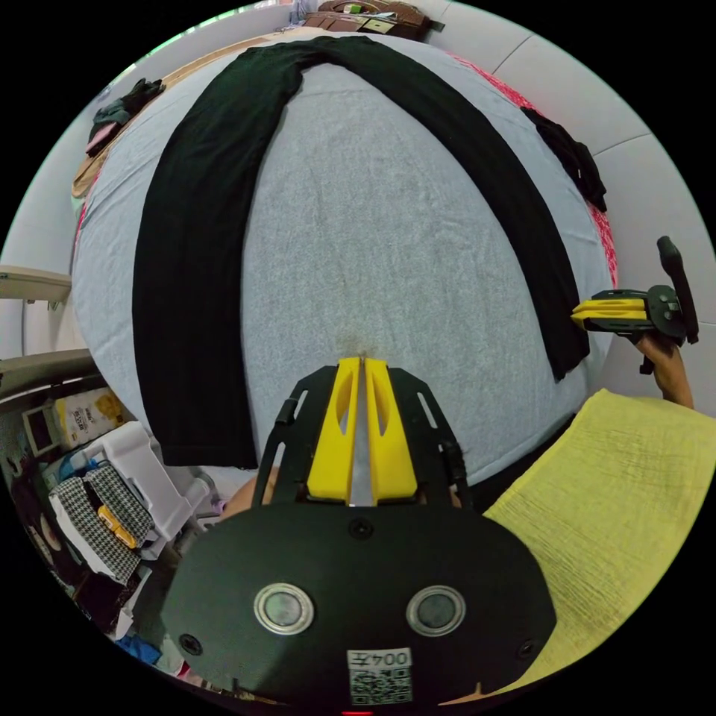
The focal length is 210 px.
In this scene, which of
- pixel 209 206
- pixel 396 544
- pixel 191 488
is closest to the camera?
pixel 396 544

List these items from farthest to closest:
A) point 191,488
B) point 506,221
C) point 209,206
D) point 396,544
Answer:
point 191,488, point 506,221, point 209,206, point 396,544

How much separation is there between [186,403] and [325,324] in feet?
0.592

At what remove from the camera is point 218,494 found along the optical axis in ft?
3.789

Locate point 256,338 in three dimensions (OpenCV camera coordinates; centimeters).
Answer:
(-10.8, -2.7, 19.9)

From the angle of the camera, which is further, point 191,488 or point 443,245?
point 191,488

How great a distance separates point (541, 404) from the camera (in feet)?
0.869

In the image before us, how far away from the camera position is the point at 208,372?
0.616ft

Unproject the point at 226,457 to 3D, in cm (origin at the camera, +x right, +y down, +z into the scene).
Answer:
(-15.3, 10.5, 19.6)

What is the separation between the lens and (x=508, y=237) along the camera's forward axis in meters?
0.229

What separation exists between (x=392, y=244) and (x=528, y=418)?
31.8cm

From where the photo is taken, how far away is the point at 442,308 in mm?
223

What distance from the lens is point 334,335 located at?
21.0cm

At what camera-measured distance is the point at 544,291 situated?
244 mm

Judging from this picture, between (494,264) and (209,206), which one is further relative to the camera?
(494,264)

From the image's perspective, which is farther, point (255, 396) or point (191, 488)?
point (191, 488)

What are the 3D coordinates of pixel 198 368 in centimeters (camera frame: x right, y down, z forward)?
(-17.5, 0.5, 18.5)

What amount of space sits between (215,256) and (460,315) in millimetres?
285

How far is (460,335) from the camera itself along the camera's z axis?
23.0 cm

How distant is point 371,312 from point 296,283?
83 mm

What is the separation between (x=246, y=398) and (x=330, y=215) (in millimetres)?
217

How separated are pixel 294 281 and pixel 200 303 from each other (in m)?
0.107

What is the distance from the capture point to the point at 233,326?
0.628 ft
